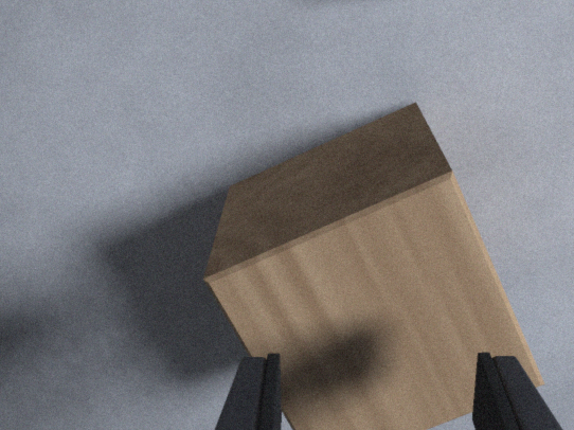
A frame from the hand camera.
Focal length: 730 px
The vertical component of the surface at column 554, row 395's offset from the gripper axis, in the wrist image, is 2 in down.
Counting only the direction the gripper points, the cube at pixel column 364, row 282 is ahead of the jaw tips by 1 in.
The surface at column 75, row 300 lies roughly 4 in from the fingertips.
From the fingertips, the distance to the surface at column 84, row 100 comes to 4 in.
Moving straight along its axis, the tool tip reaches the level of the surface at column 554, row 395 after 3 in.
In this image, the surface at column 554, row 395 sits on the gripper's right.
